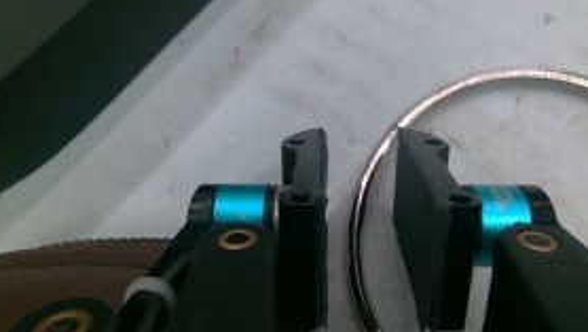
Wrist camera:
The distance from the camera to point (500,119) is 11 centimeters.
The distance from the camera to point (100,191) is 12 centimeters.
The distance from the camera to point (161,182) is 12 centimeters.
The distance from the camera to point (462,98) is 12 centimeters.
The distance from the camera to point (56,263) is 9 centimeters.
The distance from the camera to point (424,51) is 12 centimeters.
